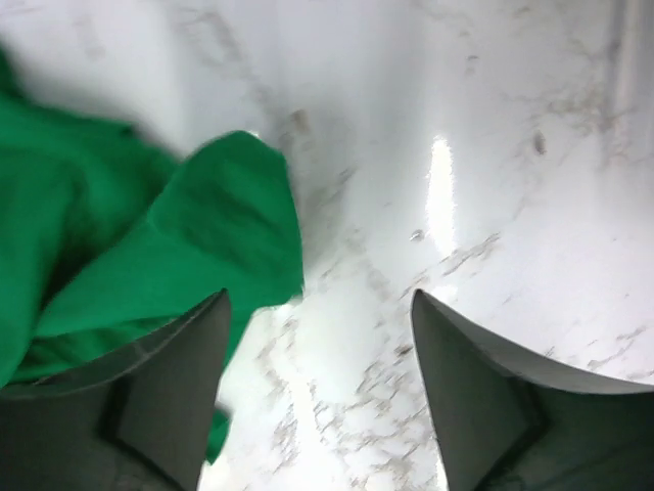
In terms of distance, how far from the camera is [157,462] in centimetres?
8.6

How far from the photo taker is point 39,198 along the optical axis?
0.23 meters

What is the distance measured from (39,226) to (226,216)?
12.0cm

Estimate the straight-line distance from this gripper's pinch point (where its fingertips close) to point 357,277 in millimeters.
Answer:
110

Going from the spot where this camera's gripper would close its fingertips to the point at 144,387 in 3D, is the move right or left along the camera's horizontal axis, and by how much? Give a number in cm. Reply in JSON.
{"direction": "left", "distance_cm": 3.4}

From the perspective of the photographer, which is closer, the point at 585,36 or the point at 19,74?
the point at 585,36

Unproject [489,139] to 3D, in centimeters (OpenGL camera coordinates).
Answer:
(8.9, 5.8, -21.4)

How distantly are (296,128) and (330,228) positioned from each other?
0.205ft

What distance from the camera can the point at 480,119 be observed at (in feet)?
0.69

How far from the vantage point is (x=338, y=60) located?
20.9 cm

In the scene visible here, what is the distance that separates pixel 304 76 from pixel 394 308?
0.497 feet

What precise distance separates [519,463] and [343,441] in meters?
0.27

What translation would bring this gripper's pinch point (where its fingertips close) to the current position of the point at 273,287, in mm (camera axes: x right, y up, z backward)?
(-27, -2, -74)

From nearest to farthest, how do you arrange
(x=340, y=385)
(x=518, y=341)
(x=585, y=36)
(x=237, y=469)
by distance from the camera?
(x=585, y=36) → (x=518, y=341) → (x=340, y=385) → (x=237, y=469)

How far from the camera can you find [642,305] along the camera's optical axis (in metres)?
0.24

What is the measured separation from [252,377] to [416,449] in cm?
13.8

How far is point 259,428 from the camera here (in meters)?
0.32

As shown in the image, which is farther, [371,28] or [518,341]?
[518,341]

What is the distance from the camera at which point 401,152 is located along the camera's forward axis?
0.22 meters

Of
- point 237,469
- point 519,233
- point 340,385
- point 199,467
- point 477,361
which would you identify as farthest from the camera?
point 237,469

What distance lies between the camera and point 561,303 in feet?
0.80

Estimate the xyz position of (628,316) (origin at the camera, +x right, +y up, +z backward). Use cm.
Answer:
(18.6, -4.3, -24.2)

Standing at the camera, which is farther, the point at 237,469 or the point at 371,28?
the point at 237,469

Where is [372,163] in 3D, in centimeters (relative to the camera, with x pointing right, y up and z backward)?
(2.7, 4.7, -22.7)

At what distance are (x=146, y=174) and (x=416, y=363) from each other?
21.3cm

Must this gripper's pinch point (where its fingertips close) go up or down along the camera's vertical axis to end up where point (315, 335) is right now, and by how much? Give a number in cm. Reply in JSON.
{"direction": "down", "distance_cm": 4.1}

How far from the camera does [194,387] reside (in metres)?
0.11
